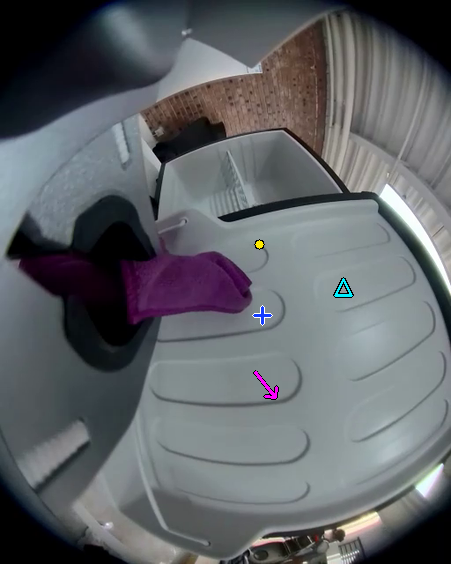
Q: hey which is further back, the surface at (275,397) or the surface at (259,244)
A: surface at (259,244)
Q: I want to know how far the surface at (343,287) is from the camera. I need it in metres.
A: 0.103
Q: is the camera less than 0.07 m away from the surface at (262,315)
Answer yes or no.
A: no
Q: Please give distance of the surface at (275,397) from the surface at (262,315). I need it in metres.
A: 0.070
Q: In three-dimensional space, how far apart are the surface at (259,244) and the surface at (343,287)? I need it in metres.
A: 0.099
